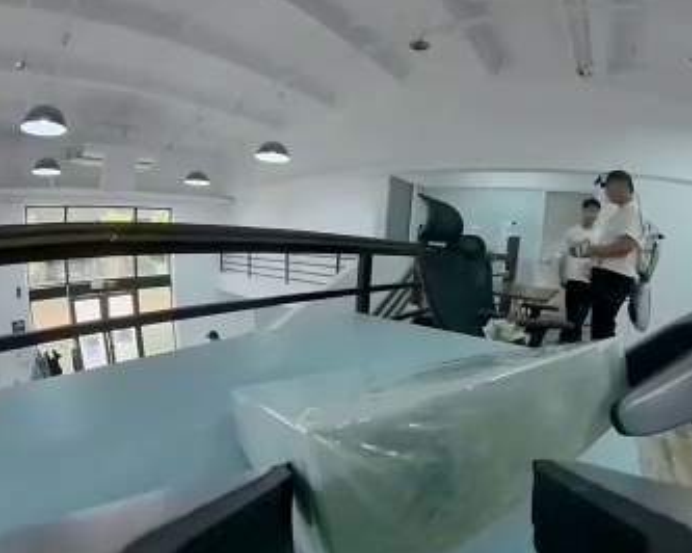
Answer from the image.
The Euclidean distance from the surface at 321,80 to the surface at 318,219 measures 243 cm.
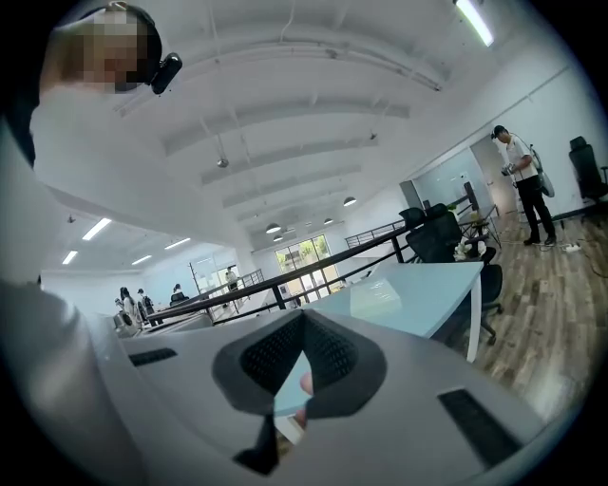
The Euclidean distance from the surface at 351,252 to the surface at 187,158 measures 354 cm.
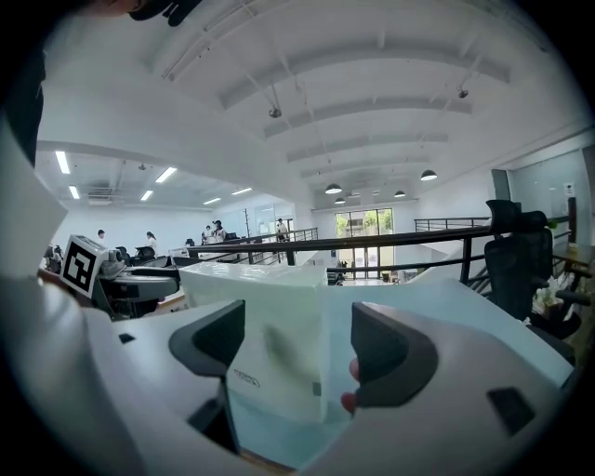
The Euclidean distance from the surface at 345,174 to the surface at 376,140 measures 228 cm.
